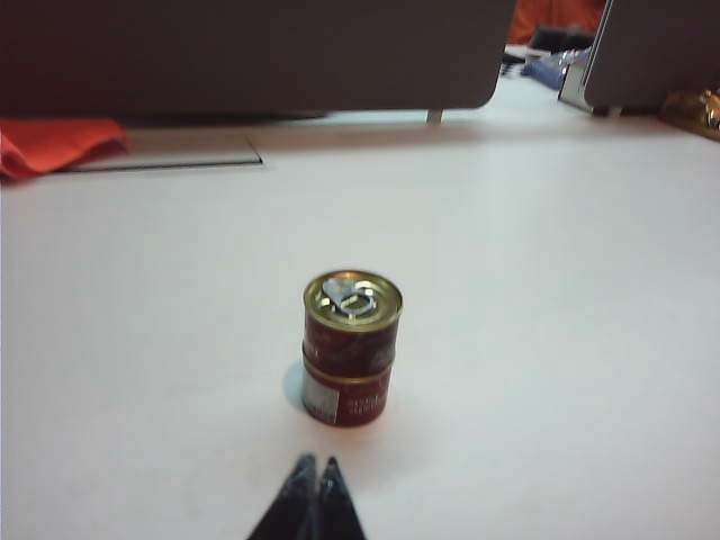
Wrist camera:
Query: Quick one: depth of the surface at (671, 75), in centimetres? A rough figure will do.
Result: 99 cm.
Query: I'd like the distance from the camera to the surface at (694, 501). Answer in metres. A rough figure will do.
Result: 0.27 m.
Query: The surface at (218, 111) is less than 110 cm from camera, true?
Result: Yes.
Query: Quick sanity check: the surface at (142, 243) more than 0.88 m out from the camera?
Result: No.
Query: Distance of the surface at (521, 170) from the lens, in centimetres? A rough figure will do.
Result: 69 cm.
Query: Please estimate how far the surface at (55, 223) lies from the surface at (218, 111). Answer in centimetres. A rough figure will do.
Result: 30 cm.
